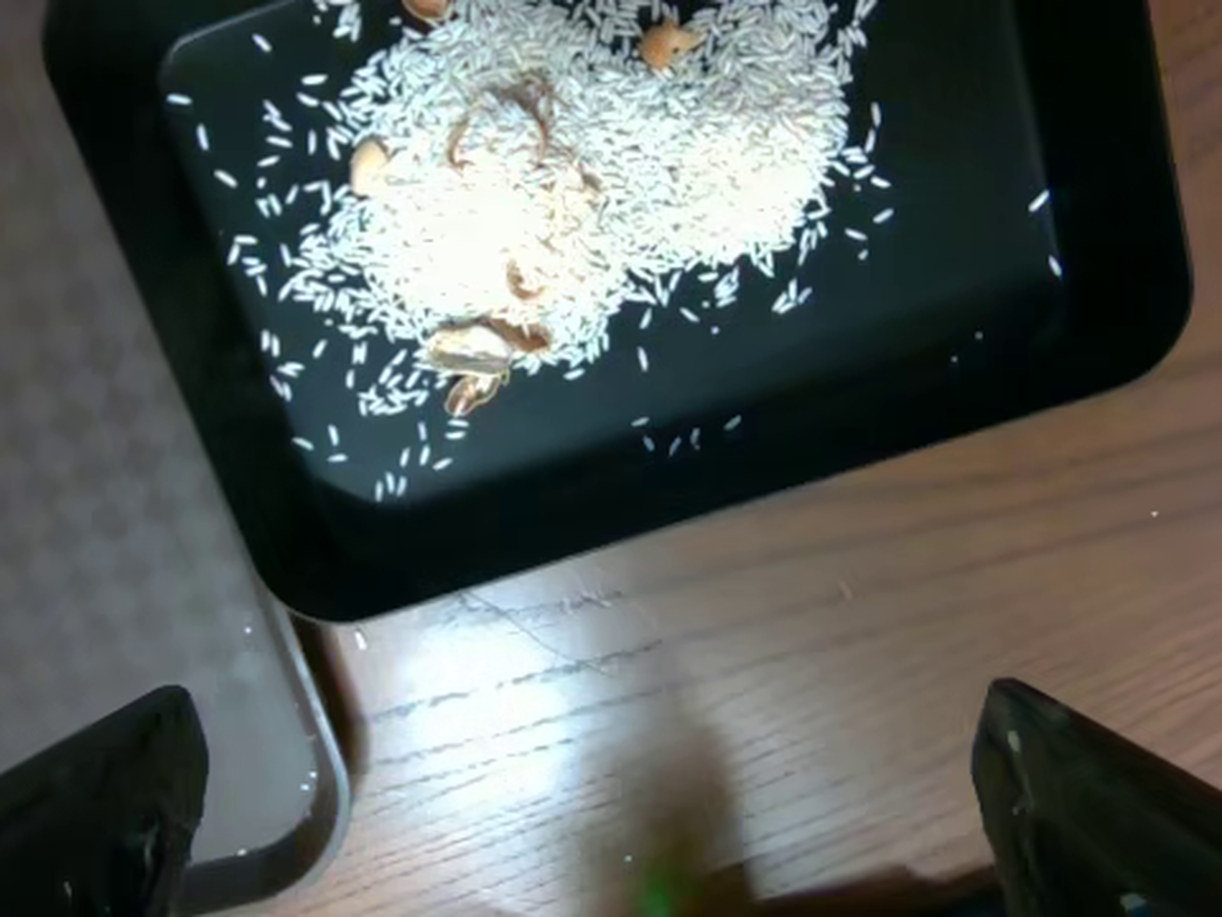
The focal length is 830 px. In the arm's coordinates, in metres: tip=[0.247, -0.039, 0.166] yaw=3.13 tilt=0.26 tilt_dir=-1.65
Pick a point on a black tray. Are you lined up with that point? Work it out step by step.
Black tray: pixel (945, 340)
Spot straight below the gripper: (565, 471)
Offset right in the picture ≈ 0.121 m
Offset up in the picture ≈ 0.042 m
Picture right, in the arm's axes = (cos(yaw), sin(yaw)) = (cos(3.13), sin(3.13)) = (-1.000, 0.012)
Picture up, in the arm's axes = (-sin(yaw), cos(yaw)) = (-0.012, -1.000)
Move = offset right × picture right + offset up × picture up = 0.121 × (-1.000, 0.012) + 0.042 × (-0.012, -1.000) = (-0.122, -0.041) m
Goal = tip + move = (0.247, -0.039) + (-0.122, -0.041) = (0.125, -0.080) m
Length of the move = √((-0.122)² + (-0.041)²) = 0.129 m
Lined up (within 0.02 m)? 0.129 ≥ 0.02, so no
